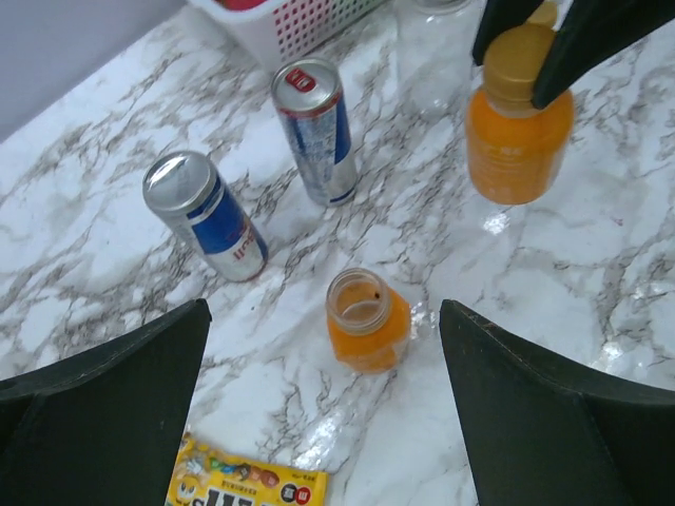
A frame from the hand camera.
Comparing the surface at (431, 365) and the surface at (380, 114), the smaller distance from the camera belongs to the surface at (431, 365).
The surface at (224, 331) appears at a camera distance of thirty-seven centimetres.
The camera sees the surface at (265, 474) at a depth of thirty centimetres.
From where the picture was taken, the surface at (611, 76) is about forty-three centimetres away.
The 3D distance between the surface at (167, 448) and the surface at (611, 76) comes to fifty-two centimetres.
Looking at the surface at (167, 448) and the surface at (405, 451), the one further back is the surface at (405, 451).
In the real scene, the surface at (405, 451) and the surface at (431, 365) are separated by seven centimetres, point to point.
